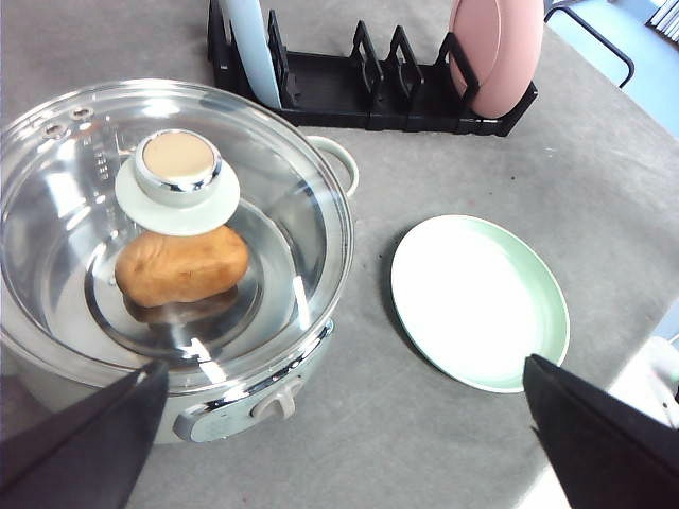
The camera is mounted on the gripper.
Can you tell how far the spot at pixel <641, 445> is from the camera? Use cm. Answer in a sentence. -> The range from the camera to the spot at pixel <641, 445> is 8.1 cm.
The spot at pixel <25, 293> or the spot at pixel <368, 134>, farther from camera? Answer in a sentence. -> Between the spot at pixel <25, 293> and the spot at pixel <368, 134>, the one lying at greater depth is the spot at pixel <368, 134>.
How far is the spot at pixel <641, 445> located from the spot at pixel <25, 293>? Use cm. Answer in a sentence. -> As the crow flies, the spot at pixel <641, 445> to the spot at pixel <25, 293> is 34.0 cm.
Who's farther from the camera here, the spot at pixel <158, 385> or the spot at pixel <289, 214>? Answer in a sentence. -> Of the spot at pixel <158, 385> and the spot at pixel <289, 214>, the more distant from the viewpoint is the spot at pixel <289, 214>.
